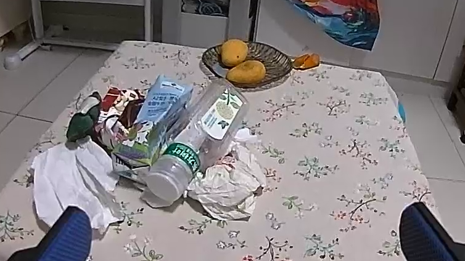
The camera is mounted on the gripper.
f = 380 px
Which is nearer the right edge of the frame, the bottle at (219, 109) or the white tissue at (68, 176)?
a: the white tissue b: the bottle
b: the bottle
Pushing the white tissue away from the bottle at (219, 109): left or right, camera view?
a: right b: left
b: left
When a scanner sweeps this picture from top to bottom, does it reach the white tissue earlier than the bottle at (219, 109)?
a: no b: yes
a: no
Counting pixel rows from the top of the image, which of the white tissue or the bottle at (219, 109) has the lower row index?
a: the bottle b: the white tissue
a: the bottle
